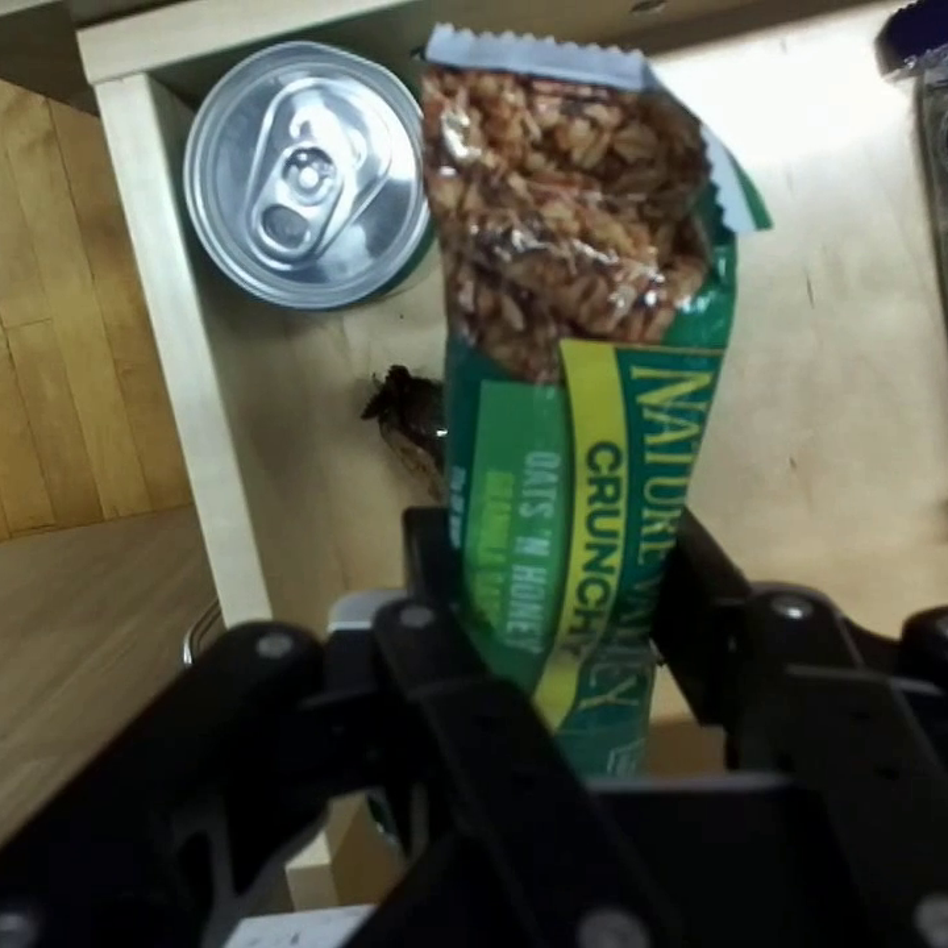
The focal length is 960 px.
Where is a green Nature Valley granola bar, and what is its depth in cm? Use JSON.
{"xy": [595, 202], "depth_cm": 12.8}
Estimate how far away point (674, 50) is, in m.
0.284
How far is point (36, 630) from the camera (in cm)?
63.2
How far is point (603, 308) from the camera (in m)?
0.129
